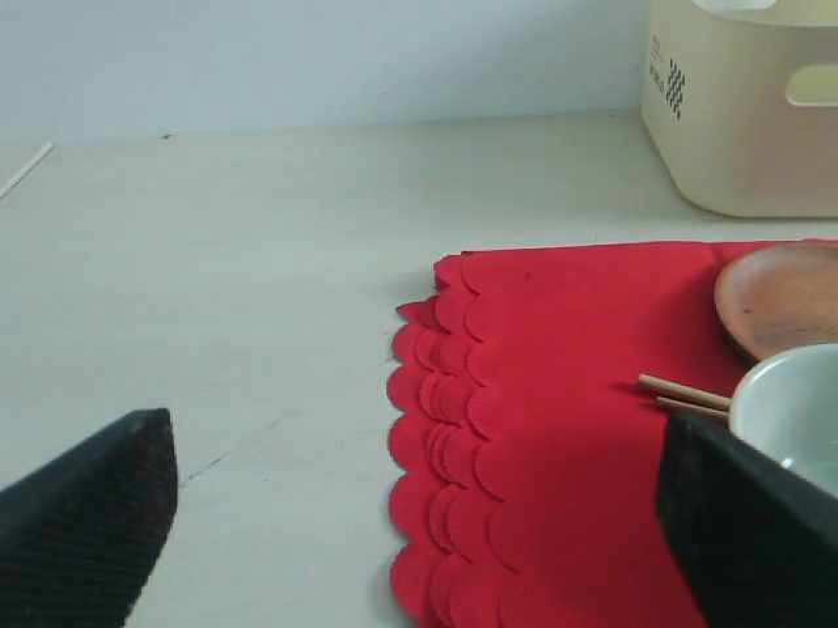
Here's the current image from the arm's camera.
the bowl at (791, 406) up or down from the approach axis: down
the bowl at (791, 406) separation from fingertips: 0.209 metres
